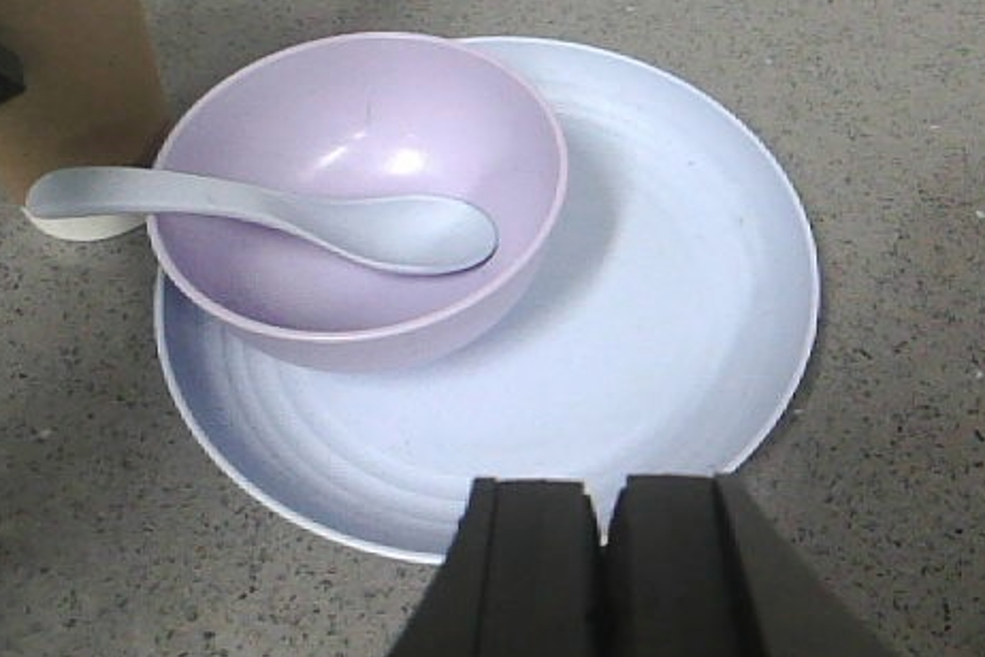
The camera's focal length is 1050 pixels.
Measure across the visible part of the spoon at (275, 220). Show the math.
Actual size ~ 14.9 cm
Edge pixels: (28, 197), (495, 241)
Size in pixels = sqrt((495 - 28)**2 + (241 - 197)**2) = 469 px
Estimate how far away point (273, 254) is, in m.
0.369
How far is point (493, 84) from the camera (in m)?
0.376
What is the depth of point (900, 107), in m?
0.457
